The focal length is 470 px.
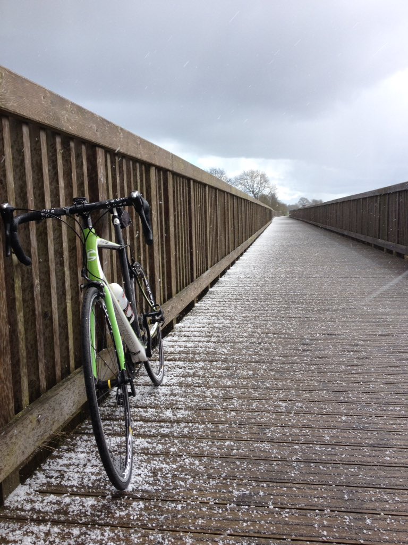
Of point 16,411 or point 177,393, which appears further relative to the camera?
point 177,393

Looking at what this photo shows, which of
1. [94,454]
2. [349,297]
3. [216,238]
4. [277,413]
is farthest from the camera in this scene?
[216,238]

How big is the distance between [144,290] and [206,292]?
118 inches

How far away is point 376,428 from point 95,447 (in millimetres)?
1328

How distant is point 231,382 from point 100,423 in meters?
1.39

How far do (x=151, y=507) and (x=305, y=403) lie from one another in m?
1.16

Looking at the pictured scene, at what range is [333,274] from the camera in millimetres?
7242

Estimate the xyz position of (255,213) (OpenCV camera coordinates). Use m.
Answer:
(1.74, -1.99, 15.80)

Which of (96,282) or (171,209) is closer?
(96,282)

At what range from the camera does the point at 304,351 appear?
11.4ft

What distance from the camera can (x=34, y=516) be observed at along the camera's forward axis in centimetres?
163

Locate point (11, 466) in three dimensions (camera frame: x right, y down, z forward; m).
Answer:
(-0.70, 0.70, 1.69)

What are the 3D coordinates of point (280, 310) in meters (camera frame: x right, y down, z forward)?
(0.80, 0.40, 4.89)

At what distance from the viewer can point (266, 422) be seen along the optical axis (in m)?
2.32

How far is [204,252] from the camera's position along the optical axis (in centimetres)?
578

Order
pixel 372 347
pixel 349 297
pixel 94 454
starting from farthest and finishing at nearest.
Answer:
1. pixel 349 297
2. pixel 372 347
3. pixel 94 454

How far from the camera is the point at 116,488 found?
1.74 metres

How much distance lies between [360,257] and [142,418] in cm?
799

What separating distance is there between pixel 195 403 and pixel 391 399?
108cm

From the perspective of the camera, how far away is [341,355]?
3367mm

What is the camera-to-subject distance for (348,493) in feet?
5.69

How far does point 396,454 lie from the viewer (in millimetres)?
2004

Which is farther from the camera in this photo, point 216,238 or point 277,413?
point 216,238
